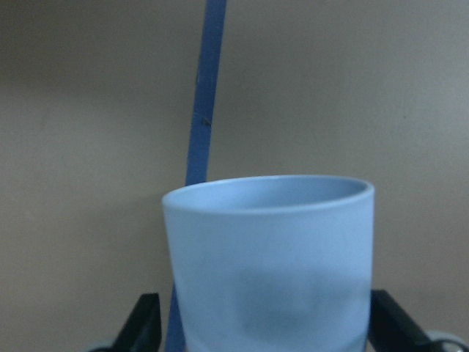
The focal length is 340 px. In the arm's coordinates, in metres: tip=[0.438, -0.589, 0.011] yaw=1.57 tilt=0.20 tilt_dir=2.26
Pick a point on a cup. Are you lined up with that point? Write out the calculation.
Cup: at (271, 252)
Going straight down, the gripper lands at: (261, 299)
Error right in the picture ≈ -0.002 m
Error up in the picture ≈ 0.028 m
Picture right, in the arm's axes = (cos(yaw), sin(yaw)) = (cos(1.57), sin(1.57)) = (0.001, 1.000)
Picture up, in the arm's axes = (-sin(yaw), cos(yaw)) = (-1.000, 0.001)
Move = error right × picture right + error up × picture up = -0.002 × (0.001, 1.000) + 0.028 × (-1.000, 0.001) = (-0.028, -0.002) m
New position = tip + move = (0.438, -0.589) + (-0.028, -0.002) = (0.410, -0.591) m
Distance to move = √((-0.028)² + (-0.002)²) = 0.028 m
Lined up (within 0.02 m)? 0.028 ≥ 0.02, so no
